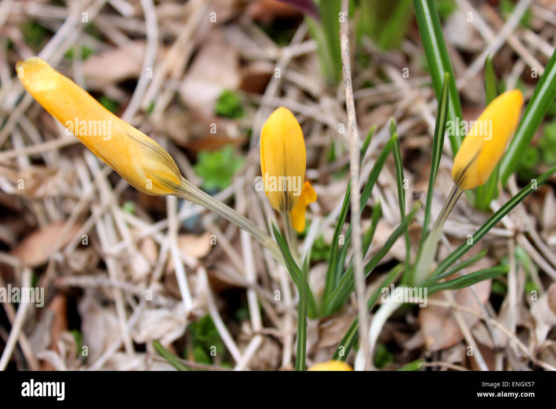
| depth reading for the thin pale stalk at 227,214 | 0.121 metres |
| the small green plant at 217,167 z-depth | 0.173 metres |
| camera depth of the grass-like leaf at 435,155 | 0.114 metres |
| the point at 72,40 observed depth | 0.202 metres |
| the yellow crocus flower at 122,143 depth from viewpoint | 0.104 metres |
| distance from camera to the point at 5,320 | 0.161 metres |
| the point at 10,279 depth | 0.169 metres |
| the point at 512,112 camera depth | 0.096 metres |
